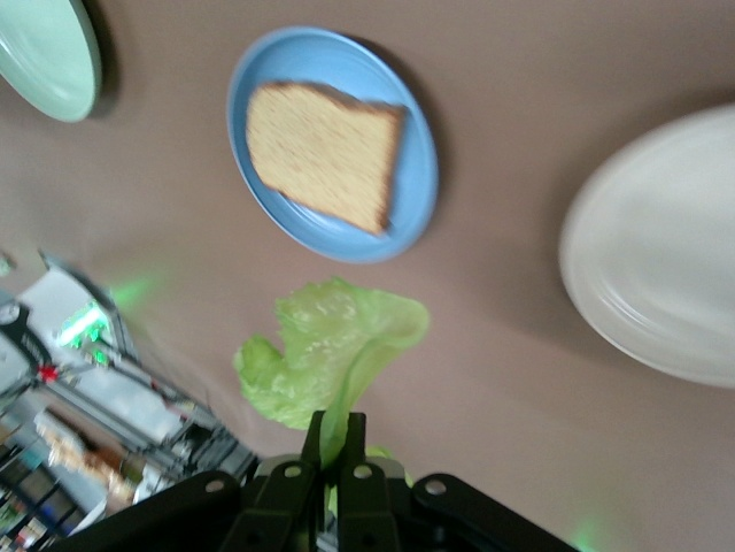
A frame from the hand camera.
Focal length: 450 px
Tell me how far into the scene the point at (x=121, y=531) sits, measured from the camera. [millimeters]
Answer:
94 millimetres
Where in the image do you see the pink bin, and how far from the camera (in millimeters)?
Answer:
This image doesn't seem to have a pink bin in it.
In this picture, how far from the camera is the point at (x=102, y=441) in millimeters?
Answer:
1597 millimetres
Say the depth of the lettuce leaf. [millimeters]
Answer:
136 millimetres
